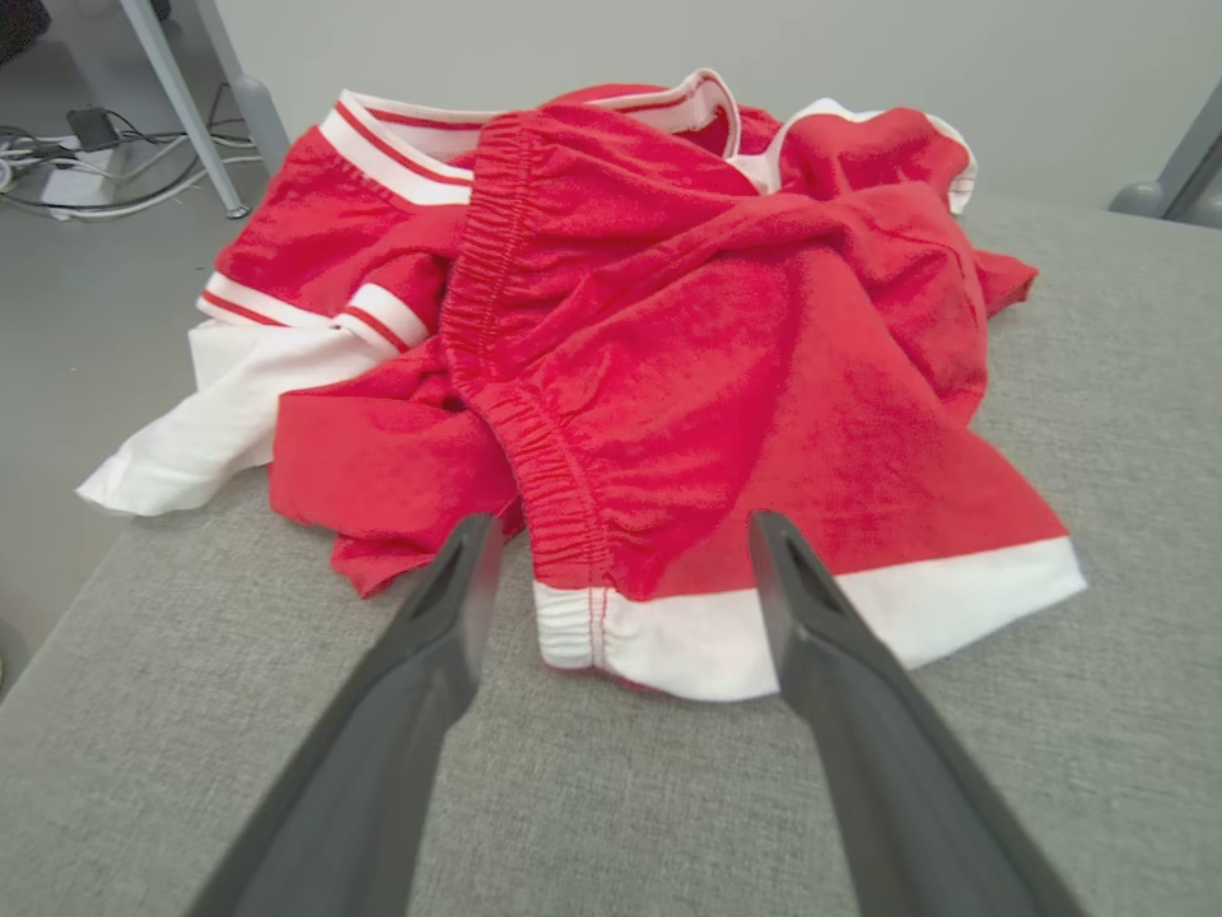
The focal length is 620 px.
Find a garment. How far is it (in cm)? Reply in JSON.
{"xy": [709, 345], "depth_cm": 17.8}
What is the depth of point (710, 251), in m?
0.175
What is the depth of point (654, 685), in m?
0.146
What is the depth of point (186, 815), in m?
0.158
